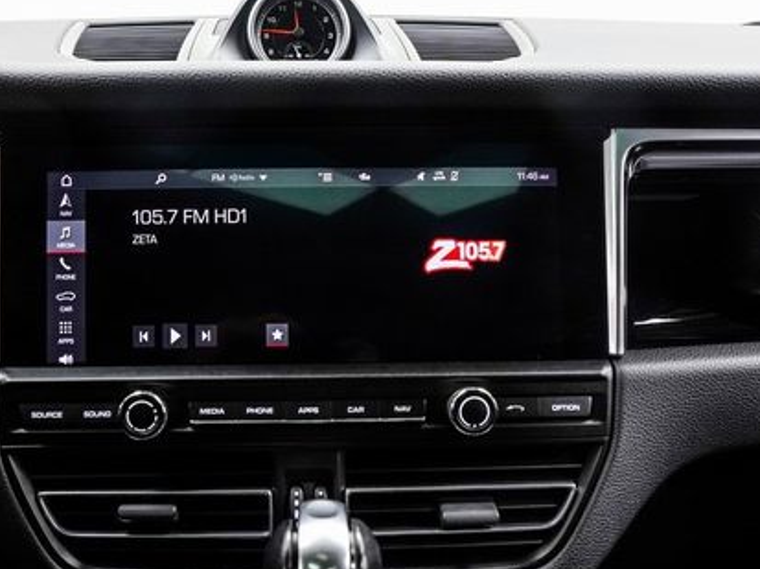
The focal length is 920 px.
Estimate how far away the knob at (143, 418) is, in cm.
45.5
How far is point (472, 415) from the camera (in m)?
0.447
